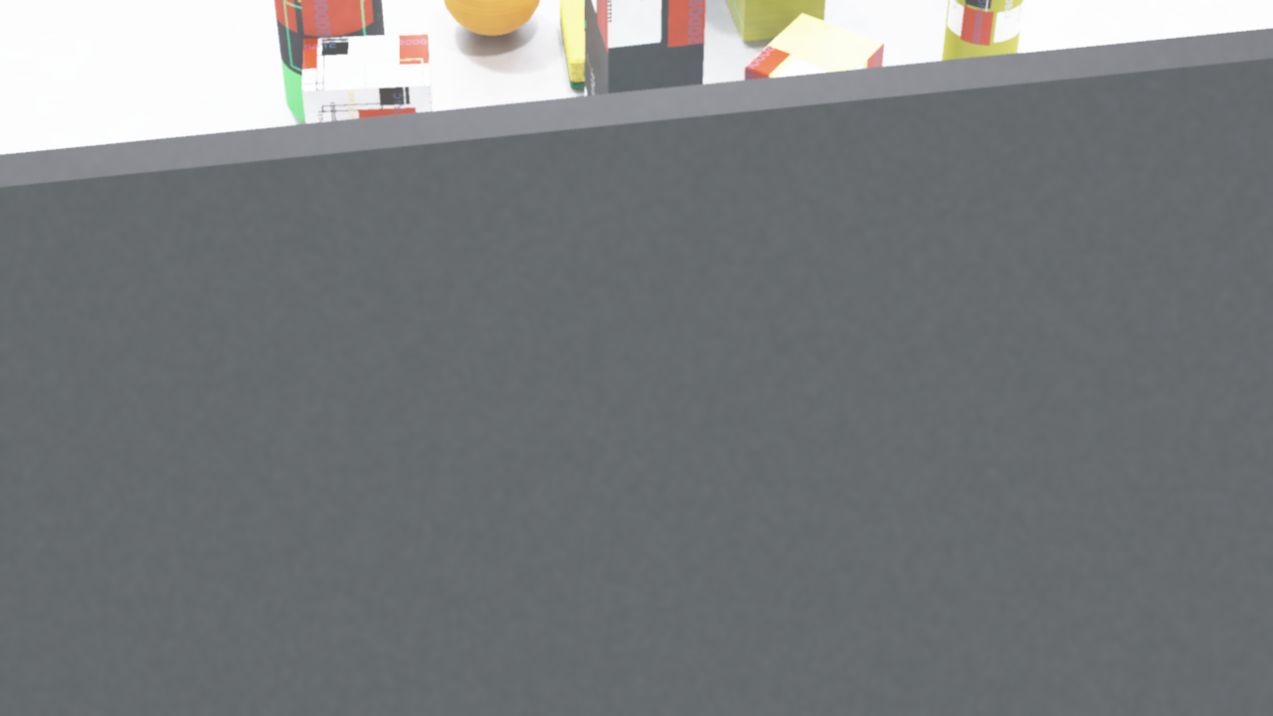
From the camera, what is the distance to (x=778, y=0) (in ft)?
5.661

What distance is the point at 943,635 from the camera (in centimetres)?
109.6

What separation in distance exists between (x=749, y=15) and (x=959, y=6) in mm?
187

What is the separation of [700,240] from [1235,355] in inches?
10.17

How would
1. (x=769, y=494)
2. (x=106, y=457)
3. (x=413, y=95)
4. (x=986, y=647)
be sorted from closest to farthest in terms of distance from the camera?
(x=106, y=457) < (x=769, y=494) < (x=986, y=647) < (x=413, y=95)

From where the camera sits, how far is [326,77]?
157.6 cm

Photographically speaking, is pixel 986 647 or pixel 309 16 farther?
pixel 309 16

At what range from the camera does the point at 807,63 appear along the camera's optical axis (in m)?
1.673

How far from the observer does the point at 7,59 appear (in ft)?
5.653

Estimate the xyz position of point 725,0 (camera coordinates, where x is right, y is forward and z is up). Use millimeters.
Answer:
(69, 1787, 276)

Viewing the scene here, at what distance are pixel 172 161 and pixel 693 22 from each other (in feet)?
2.488

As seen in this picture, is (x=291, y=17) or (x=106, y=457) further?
(x=291, y=17)

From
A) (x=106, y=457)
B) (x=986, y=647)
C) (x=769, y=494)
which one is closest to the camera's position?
(x=106, y=457)

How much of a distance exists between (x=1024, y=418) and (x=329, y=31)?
758 mm

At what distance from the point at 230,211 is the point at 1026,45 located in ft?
7.933

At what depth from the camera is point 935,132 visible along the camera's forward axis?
0.890 m

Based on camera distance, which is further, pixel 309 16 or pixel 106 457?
pixel 309 16

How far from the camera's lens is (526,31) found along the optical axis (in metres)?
1.754

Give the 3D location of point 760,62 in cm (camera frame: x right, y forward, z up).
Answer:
(9.0, 167.4, 21.4)

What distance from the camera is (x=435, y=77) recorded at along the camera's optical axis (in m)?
1.710

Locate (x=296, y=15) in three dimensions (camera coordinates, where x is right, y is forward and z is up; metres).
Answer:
(-0.236, 1.606, 0.238)

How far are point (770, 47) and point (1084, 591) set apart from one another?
0.693 metres

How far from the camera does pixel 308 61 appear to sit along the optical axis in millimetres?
1590
